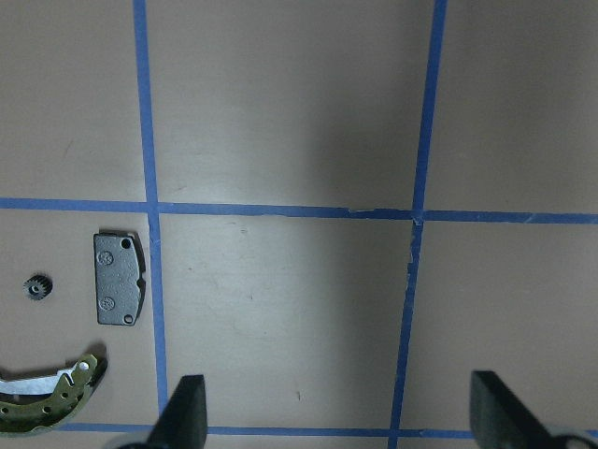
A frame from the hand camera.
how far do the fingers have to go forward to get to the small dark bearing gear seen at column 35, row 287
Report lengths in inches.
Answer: 9.4 in ahead.
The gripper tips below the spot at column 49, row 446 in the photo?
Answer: No.
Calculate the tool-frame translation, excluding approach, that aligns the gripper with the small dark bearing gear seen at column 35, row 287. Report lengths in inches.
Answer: Move 10.3 in left and 1.1 in down.
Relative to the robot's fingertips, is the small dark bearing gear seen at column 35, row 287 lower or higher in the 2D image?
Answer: In the 2D image, the small dark bearing gear seen at column 35, row 287 appears higher than the robot's fingertips.
